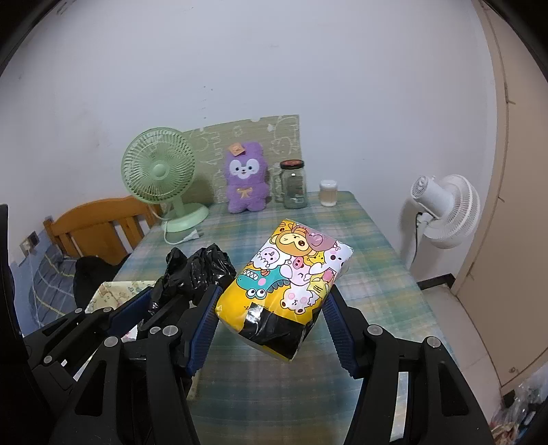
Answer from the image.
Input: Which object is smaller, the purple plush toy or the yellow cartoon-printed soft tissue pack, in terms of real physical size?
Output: the yellow cartoon-printed soft tissue pack
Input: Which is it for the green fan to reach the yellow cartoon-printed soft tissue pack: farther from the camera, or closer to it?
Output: closer
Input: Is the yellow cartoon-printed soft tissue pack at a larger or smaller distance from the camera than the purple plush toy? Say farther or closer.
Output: closer
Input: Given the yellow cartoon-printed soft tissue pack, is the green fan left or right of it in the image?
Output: left
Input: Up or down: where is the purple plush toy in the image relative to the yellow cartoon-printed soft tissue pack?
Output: up
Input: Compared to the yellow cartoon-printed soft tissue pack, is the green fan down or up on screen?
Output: up
